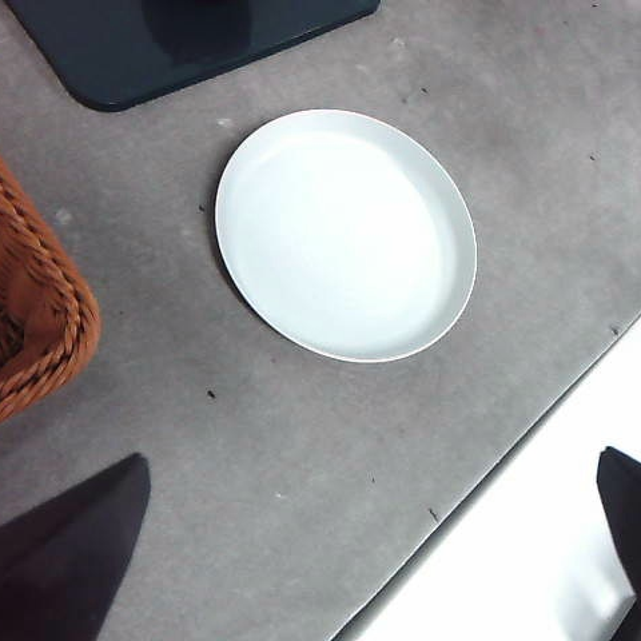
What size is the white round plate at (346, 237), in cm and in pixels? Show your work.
Physical span ~ 18.8 cm
Edges: (248, 138), (444, 334)
Span in the image = sqrt((444 - 248)**2 + (334 - 138)**2) = 277 px
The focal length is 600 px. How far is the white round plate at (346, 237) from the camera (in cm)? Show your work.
Distance = focal length * physical span / span in the image = 600 * 18.8 / 277 = 40.7 cm
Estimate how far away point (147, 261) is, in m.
0.374
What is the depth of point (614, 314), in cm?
49.9
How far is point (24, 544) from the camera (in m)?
0.087
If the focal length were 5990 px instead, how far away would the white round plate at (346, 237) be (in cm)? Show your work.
Distance = focal length * physical span / span in the image = 5990 * 18.8 / 277 = 406.5 cm
